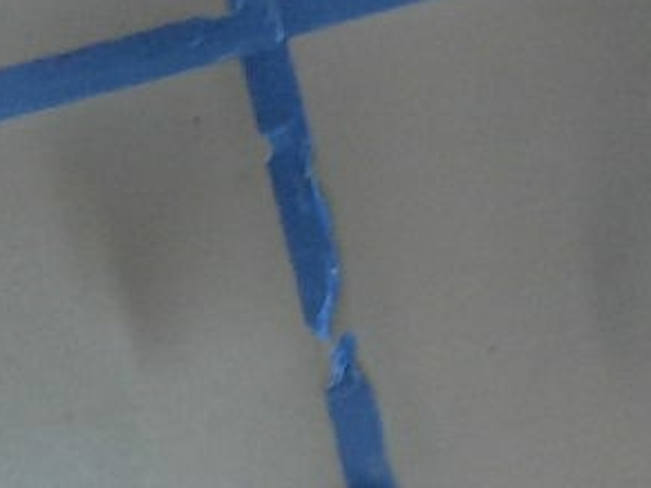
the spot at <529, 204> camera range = 21.0 centimetres.
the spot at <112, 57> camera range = 20.0 centimetres.
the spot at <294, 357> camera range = 20.9 centimetres.
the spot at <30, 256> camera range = 20.2 centimetres.
